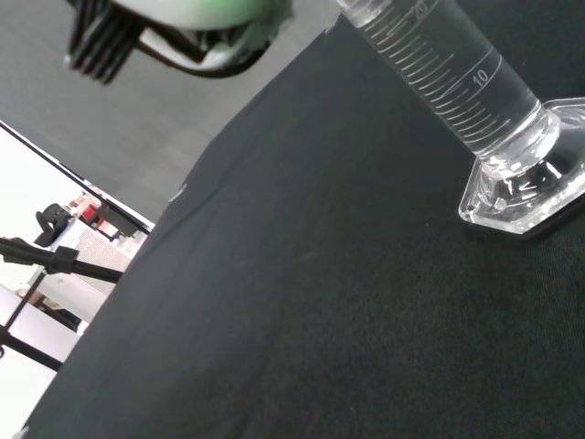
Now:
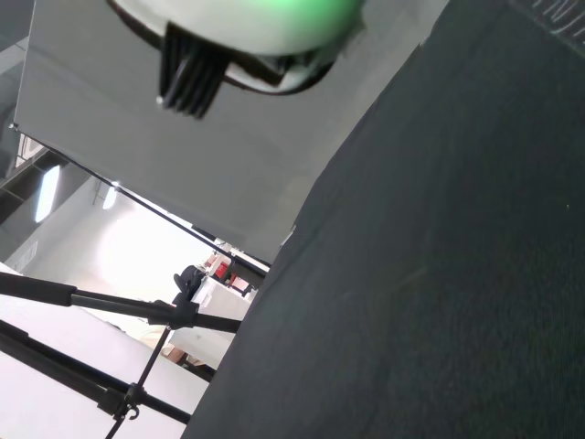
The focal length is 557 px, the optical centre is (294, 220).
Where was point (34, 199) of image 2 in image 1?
out of view
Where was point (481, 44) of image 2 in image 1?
[379, 56]
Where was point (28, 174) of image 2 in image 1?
out of view
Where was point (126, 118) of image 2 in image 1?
[3, 38]
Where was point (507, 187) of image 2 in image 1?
[387, 197]
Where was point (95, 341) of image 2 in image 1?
out of view
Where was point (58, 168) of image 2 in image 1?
out of view
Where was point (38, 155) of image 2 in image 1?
out of view
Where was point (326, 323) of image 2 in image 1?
[221, 286]
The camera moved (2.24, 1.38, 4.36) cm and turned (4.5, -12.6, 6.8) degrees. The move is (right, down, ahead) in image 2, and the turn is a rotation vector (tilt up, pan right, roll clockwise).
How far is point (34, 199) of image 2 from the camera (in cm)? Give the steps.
Match in image 1: out of view, so can't triangulate
Depth ~ 721.6 cm
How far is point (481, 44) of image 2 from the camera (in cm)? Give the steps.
Match in image 1: (379, 56)
Lens distortion: small
With the camera's turn undone = (379, 56) rotated by (-4.5, 12.6, -6.8) degrees = (489, 78)
Parallax in y = 78 - 44 = 34 px
Pixels from centre = 78 - 220 = -142 px
Depth = (focal length * move down - pixels from centre * move ahead) / parallax = (557 * 1.38 - (-142) * 4.36) / 34 = (768.66 - (-619.12)) / 34 = 1387.78 / 34 = 40.8 cm
